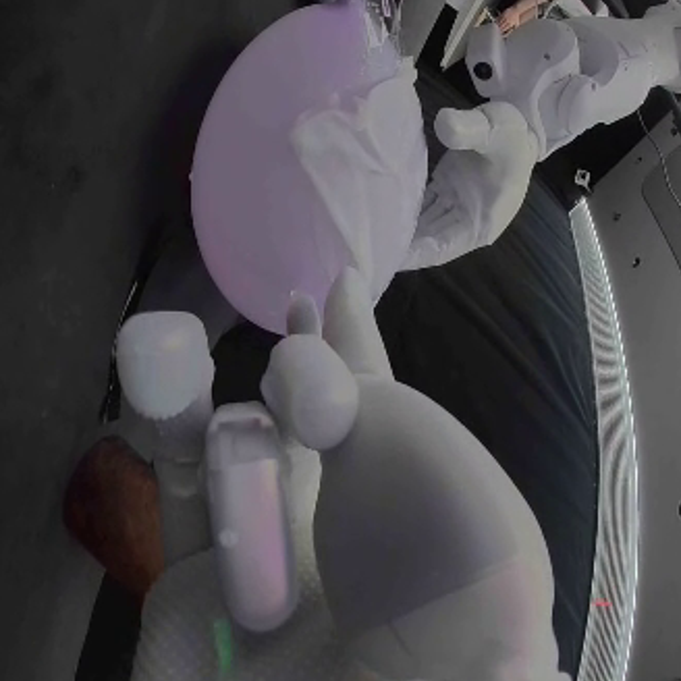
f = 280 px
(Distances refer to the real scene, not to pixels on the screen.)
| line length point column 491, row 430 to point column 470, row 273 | 23.5 in |
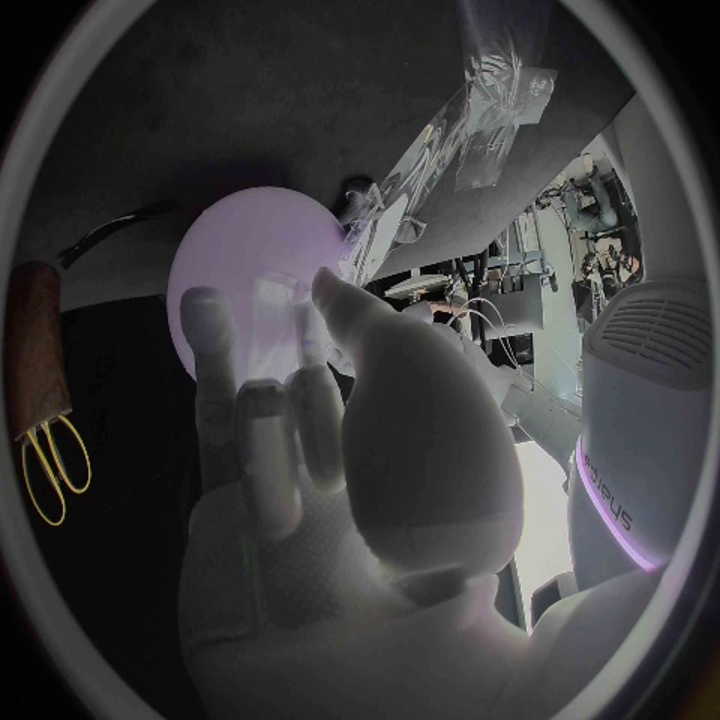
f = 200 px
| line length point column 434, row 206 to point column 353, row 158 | 6.7 in |
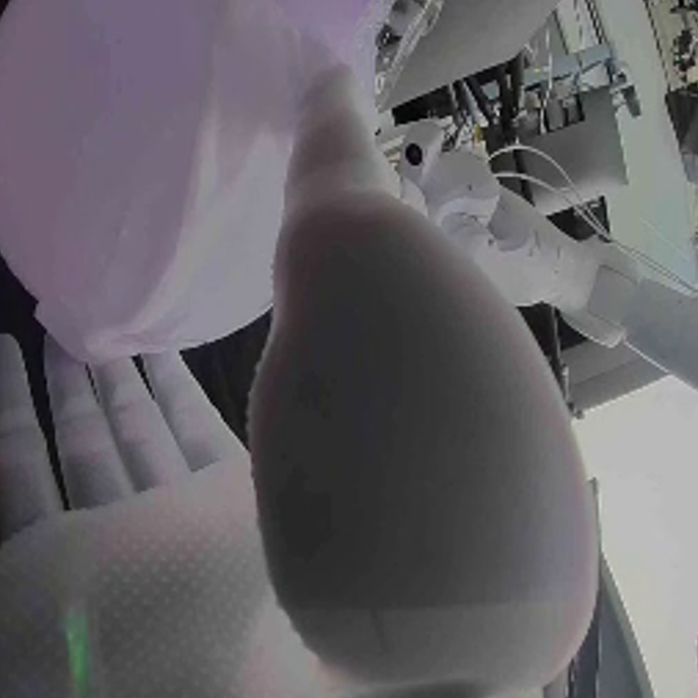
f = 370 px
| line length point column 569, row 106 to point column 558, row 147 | 5.5 in |
